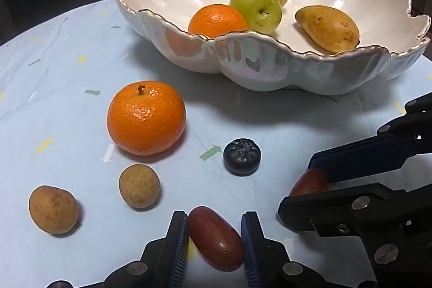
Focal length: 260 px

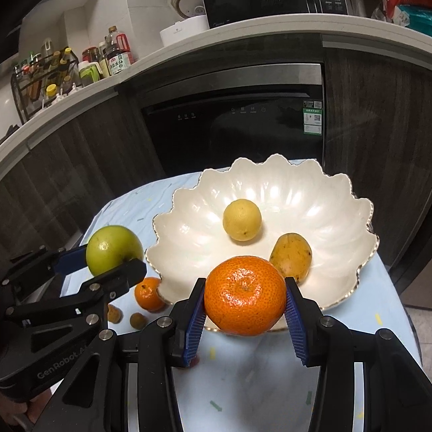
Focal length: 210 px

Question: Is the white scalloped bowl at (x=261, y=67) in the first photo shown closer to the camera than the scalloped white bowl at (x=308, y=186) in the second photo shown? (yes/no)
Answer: yes

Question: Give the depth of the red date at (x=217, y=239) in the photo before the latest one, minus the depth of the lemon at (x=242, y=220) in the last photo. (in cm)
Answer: -14.9

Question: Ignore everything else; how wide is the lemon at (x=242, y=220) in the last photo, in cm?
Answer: 5.2

